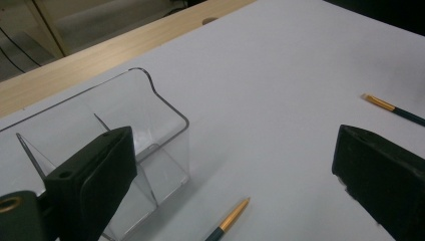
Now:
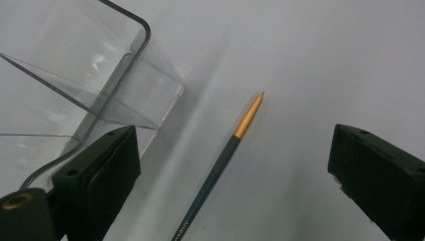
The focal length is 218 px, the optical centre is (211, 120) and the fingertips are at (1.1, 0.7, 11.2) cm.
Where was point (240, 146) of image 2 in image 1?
out of view
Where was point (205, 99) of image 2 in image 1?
[202, 192]
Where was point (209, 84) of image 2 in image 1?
[208, 182]
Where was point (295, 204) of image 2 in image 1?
out of view
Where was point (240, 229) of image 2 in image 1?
out of view
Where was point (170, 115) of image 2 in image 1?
[171, 197]
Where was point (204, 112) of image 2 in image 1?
[199, 202]
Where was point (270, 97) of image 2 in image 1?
[254, 204]
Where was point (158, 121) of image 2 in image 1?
[160, 199]
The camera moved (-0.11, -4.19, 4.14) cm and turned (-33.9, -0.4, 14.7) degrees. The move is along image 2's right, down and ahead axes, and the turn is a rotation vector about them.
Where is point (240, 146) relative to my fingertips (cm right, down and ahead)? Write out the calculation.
Same point in image 1: out of view, so can't triangulate
Depth ~ 16.8 cm
Right of the camera = (x - centre x) * depth / focal length = (240 - 211) * 16.8 / 218 = 2.2 cm
Down from the camera = (y - centre y) * depth / focal length = (146 - 120) * 16.8 / 218 = 2.0 cm
From the fingertips = (right, down, depth) - fingertips = (2.2, 2.0, 16.8) - (1.1, 0.7, 11.2) = (1.1, 1.3, 5.6) cm
Between the fingers? no
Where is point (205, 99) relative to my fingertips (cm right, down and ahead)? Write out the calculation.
Same point in image 1: (202, 192)
Lens distortion: small
With the camera's turn undone = (202, 192) rotated by (33.9, 0.4, -14.7) degrees = (205, 60)
Disparity in y = 60 - 99 = -39 px
Pixels from centre = 60 - 120 = -60 px
Depth = (focal length * move down - pixels from centre * move ahead) / disparity = (218 * (-4.19) - (-60) * 4.14) / (-39) = (-913.42 - (-248.4)) / (-39) = -665.02 / (-39) = 17.1 cm
Right of the camera = (x - centre x) * depth / focal length = (205 - 211) * 17.1 / 218 = -0.5 cm
Down from the camera = (y - centre y) * depth / focal length = (99 - 120) * 17.1 / 218 = -1.6 cm
From the fingertips = (right, down, depth) - fingertips = (-0.5, -1.6, 17.1) - (1.1, 0.7, 11.2) = (-1.6, -2.3, 5.9) cm
Between the fingers? no
